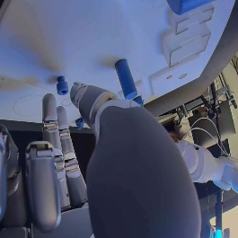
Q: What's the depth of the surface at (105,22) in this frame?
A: About 106mm.
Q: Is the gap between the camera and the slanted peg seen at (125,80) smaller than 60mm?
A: No.
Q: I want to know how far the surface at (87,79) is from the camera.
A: About 171mm.
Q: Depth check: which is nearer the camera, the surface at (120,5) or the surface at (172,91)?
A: The surface at (120,5).
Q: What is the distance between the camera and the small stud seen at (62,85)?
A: About 119mm.
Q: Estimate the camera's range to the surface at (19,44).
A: About 75mm.
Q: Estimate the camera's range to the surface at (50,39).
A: About 92mm.
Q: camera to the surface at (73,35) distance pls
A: About 101mm.
